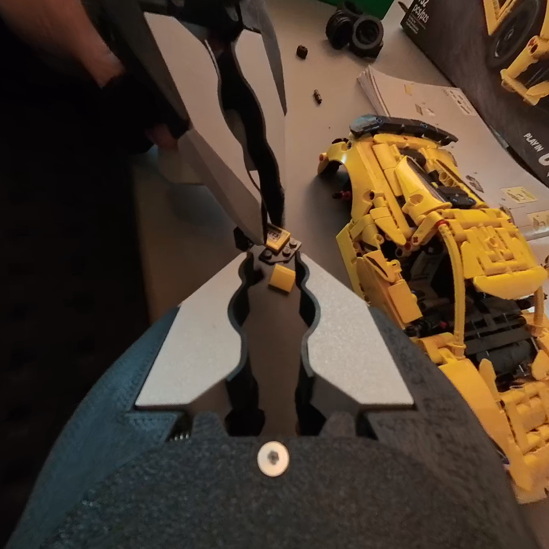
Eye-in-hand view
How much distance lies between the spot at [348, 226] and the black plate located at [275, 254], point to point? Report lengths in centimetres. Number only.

8.0

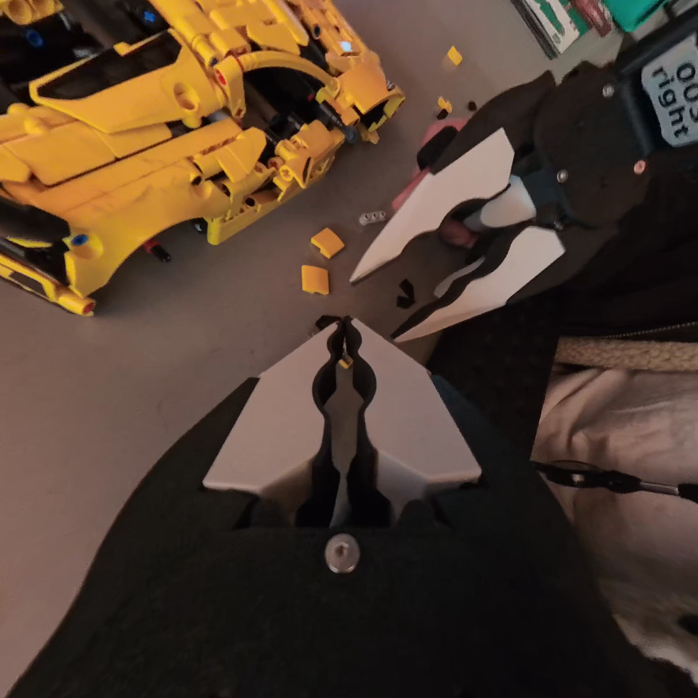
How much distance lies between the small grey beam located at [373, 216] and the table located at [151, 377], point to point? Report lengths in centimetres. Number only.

17.6

